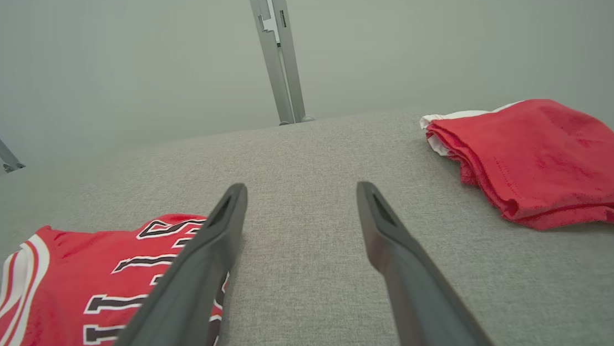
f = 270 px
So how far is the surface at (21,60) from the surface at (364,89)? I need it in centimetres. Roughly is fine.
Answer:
about 95 centimetres
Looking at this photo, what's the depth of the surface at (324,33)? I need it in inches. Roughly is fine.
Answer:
about 25 inches
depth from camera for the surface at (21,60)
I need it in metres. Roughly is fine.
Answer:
about 0.68 metres
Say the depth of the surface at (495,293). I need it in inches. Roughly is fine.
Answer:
about 7 inches
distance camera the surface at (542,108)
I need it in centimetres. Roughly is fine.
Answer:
about 27 centimetres
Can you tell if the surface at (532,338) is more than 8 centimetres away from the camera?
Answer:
yes
